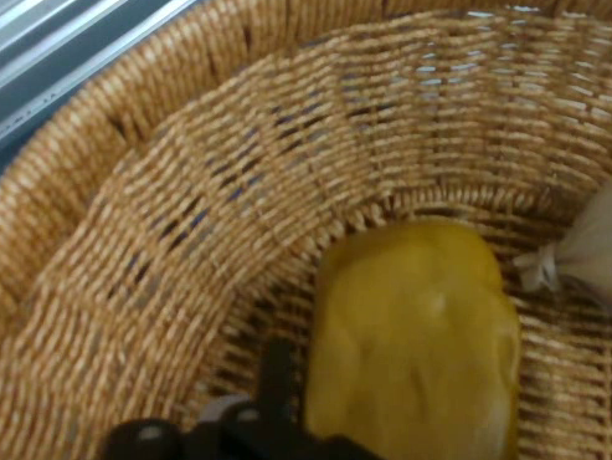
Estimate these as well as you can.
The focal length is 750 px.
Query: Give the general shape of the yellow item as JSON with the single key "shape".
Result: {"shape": "rounded rectangle"}
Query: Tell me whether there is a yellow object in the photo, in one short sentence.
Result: Yes, there is a yellow object in the photo.
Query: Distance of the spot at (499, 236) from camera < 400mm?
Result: yep
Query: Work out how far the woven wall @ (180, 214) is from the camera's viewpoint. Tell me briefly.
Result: About 214mm.
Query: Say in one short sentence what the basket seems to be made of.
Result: The basket seems to be made of woven wicker or a similar natural-looking fiber.
